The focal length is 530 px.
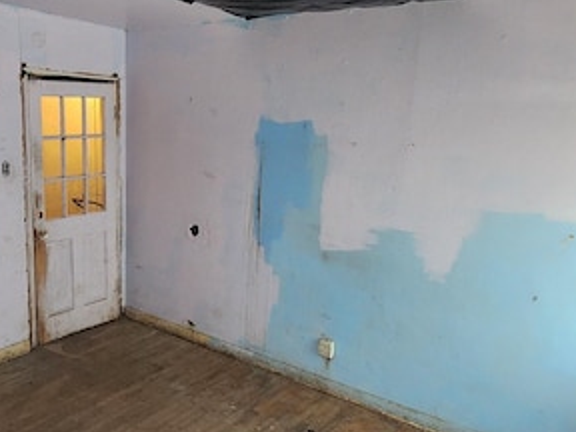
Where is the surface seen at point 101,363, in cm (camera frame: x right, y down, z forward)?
(-128, 101, 346)

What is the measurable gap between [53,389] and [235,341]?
4.31ft

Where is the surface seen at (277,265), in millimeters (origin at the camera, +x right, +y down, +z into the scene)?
(-96, 323, 3581)

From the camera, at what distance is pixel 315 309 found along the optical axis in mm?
3484

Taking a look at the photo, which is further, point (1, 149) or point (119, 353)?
point (119, 353)

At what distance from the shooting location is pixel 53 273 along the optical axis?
3596mm

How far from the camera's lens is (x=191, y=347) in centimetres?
390

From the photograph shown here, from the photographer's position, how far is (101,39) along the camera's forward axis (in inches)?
144

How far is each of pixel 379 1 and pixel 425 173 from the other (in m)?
0.91

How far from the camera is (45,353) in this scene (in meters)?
3.49

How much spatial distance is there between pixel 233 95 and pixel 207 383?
1886mm

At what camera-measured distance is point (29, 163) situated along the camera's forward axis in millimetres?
3262

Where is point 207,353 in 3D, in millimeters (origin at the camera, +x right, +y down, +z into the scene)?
(-598, 995, 3829)

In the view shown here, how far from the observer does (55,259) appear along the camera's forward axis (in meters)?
3.60

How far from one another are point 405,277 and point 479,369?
1.90 feet

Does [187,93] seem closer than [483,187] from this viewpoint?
No

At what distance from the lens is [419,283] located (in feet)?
10.4

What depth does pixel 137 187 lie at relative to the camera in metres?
4.04

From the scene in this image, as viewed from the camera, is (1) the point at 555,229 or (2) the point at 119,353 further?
(2) the point at 119,353

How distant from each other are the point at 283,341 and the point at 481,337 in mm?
1164

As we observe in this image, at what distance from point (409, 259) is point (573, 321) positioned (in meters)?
0.75
